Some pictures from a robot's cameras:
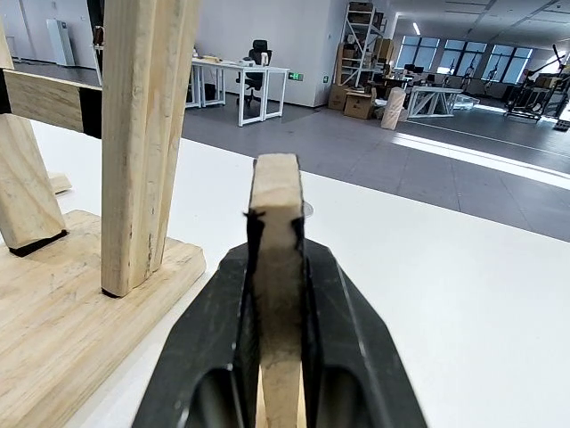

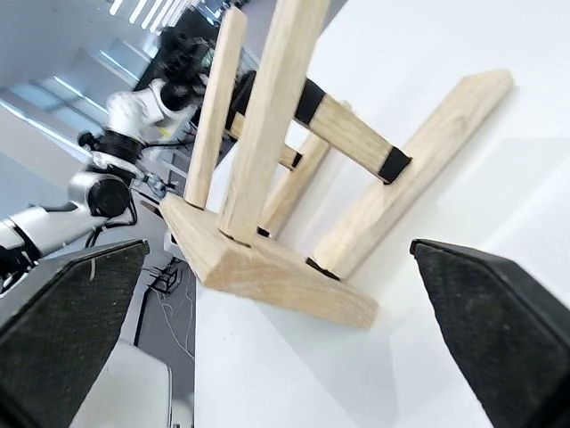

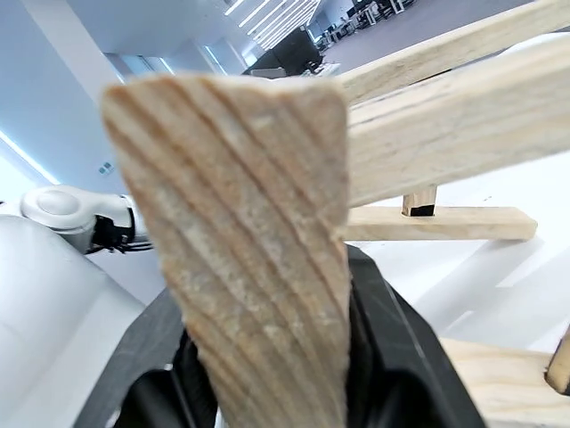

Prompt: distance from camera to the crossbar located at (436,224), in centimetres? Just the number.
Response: 24

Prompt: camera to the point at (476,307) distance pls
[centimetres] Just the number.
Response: 24

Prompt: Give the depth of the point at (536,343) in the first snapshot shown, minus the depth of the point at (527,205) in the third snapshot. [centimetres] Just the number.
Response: -10

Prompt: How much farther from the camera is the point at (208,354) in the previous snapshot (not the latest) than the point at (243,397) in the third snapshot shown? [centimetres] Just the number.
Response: 33

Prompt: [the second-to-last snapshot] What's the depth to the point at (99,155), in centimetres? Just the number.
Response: 45

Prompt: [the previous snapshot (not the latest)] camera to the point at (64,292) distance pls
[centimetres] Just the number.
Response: 6

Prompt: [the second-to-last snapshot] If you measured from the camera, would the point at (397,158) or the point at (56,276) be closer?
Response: point at (56,276)

